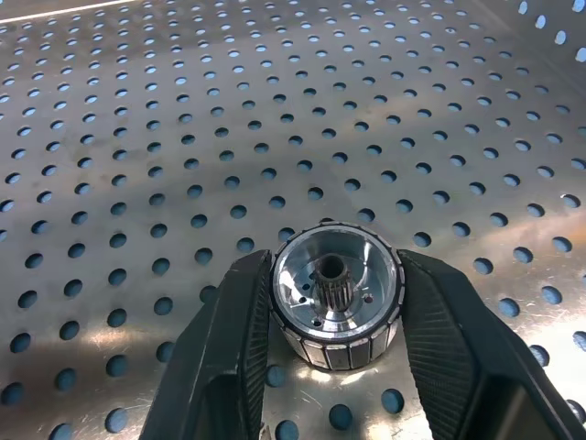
**Question:** Any idea how far the point at 124,256 is from the point at 78,244? Answer in mm. A rough figure will do.
**Answer:** approximately 22 mm

**Question:** Any idea how far the point at 88,244 is from the point at 271,390? Answer in mm. A rough figure will do.
**Answer:** approximately 92 mm

**Question:** Any idea how far the point at 400,133 is from the point at 501,170? Answer in mm. A rough figure will do.
**Answer:** approximately 47 mm

**Question:** Tell me: the point at 124,256 or the point at 400,133, which is nearer the camera?
**Answer:** the point at 124,256

**Question:** How much distance separates the camera from the point at 388,370? Answer in mm. A rough figure will do.
**Answer:** approximately 110 mm

**Question:** i need the depth for the point at 78,244
Answer in mm. A rough figure will do.
**Answer:** approximately 145 mm

**Question:** distance from camera to the point at 271,390? Answer in mm. A rough figure will do.
**Answer:** approximately 109 mm

**Question:** Depth reading at the point at 88,244? Answer in mm. A rough figure will do.
**Answer:** approximately 144 mm

